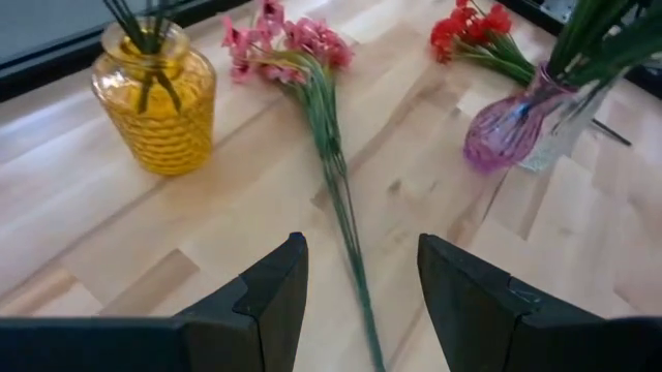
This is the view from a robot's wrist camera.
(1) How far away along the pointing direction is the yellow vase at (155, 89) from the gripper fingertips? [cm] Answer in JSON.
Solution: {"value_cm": 11.4}
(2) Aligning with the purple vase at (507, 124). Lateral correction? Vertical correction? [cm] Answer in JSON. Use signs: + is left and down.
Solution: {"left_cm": -14.5, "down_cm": -0.8}
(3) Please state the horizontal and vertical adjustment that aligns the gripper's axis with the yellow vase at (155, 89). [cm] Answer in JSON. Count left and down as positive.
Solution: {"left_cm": 11.9, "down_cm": -4.3}
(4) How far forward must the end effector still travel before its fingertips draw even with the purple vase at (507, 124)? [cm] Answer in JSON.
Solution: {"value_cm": 20.7}
